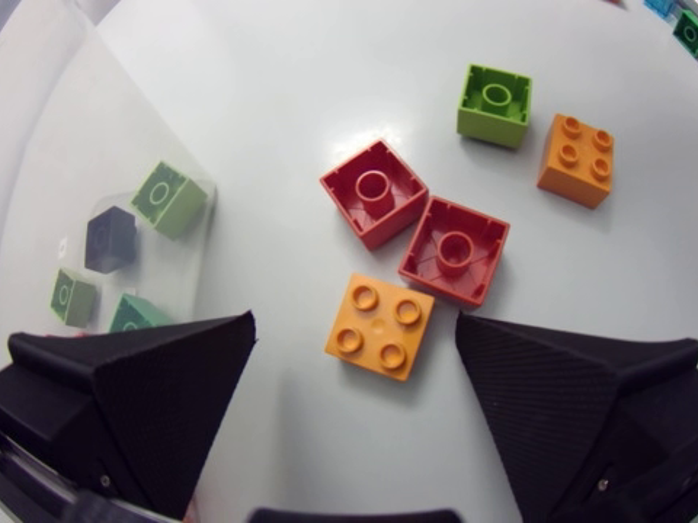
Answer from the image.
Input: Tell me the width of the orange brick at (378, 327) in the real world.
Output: 3.1 cm
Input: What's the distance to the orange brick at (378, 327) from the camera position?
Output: 11.2 cm
